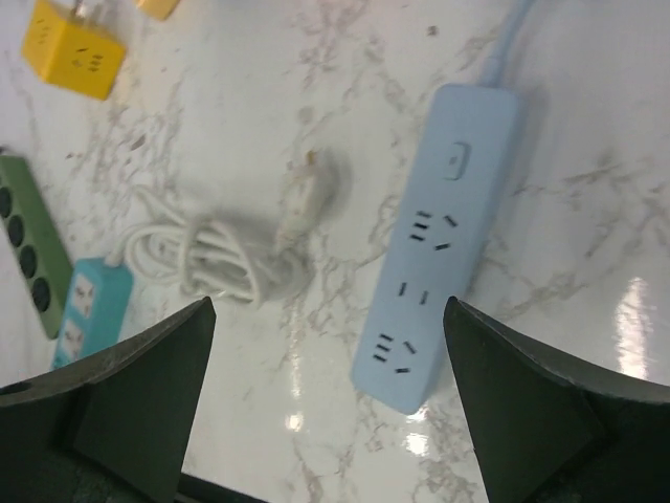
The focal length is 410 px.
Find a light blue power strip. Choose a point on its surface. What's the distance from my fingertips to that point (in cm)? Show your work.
Where the fingertips would meet: pixel (327, 309), depth ≈ 14.9 cm
Light blue power strip: pixel (98, 296), depth ≈ 37.0 cm
Forward = object depth - fingertip depth = 37.0 - 14.9 = 22.1 cm
Right of the fingertips ≈ -21.2 cm
Down from the fingertips ≈ 1.9 cm
Straight-line distance = √(forward² + right² + down²) = √(22.1² + (-21.2)² + 1.9²) = 30.7 cm
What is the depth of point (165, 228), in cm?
31.2
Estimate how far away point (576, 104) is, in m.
0.201
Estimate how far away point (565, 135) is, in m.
0.203
